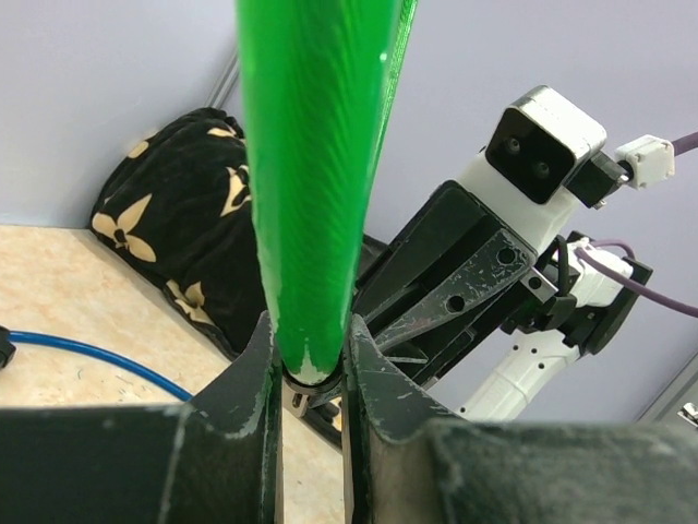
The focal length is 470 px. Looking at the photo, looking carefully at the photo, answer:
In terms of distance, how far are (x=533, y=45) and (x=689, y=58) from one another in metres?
0.23

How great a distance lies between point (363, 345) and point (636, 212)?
84.5 centimetres

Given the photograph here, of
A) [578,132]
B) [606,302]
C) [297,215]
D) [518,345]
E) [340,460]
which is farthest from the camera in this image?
[340,460]

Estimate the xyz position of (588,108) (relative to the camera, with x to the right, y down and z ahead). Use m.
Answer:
(0.404, -0.260, 0.823)

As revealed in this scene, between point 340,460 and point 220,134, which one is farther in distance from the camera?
point 220,134

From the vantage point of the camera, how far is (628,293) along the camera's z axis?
0.55 metres

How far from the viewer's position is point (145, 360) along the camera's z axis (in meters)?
0.64

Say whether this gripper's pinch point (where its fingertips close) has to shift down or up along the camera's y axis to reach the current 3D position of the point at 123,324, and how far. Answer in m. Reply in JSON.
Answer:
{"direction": "down", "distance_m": 0.074}

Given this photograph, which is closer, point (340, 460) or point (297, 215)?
point (297, 215)

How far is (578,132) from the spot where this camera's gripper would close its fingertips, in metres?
0.15

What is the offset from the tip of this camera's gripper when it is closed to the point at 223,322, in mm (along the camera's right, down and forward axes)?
(-205, 84, 641)

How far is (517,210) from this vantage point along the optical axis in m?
0.24

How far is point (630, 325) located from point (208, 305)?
71.4 cm

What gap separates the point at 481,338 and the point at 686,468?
0.23 m

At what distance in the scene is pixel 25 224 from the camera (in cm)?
78.3

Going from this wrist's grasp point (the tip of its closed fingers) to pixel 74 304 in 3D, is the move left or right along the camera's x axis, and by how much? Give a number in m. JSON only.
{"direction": "left", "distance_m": 0.388}

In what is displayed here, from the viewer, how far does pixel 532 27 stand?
84.1 cm

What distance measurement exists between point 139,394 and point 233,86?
2.315 feet

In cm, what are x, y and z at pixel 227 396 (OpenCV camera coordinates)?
(-2.1, 2.3, 8.1)

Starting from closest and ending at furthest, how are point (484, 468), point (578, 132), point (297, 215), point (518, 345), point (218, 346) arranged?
1. point (484, 468)
2. point (297, 215)
3. point (578, 132)
4. point (518, 345)
5. point (218, 346)

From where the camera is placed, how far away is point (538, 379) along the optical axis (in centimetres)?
56.4

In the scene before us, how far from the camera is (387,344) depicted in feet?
0.70

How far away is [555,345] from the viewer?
564mm

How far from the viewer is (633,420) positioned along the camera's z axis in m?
0.04

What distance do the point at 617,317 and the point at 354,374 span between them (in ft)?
1.79

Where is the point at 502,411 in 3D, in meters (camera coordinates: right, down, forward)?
(0.178, 0.174, 0.562)

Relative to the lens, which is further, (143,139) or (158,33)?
(143,139)
